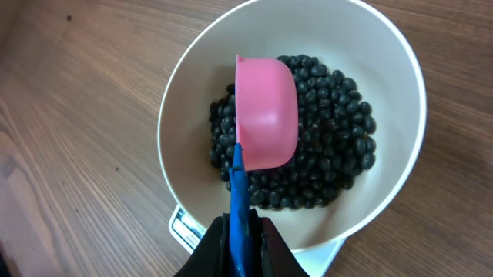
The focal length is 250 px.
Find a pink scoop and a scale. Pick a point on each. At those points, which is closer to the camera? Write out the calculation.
Pink scoop: pixel (266, 98), depth ≈ 14.0 cm
Scale: pixel (316, 258), depth ≈ 19.7 cm
Compare the depths: 14.0 < 19.7
Closer: pink scoop
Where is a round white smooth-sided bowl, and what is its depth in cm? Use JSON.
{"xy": [337, 31], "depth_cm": 17.0}
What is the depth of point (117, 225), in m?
0.323
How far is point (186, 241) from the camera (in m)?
0.256
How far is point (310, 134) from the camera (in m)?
0.193
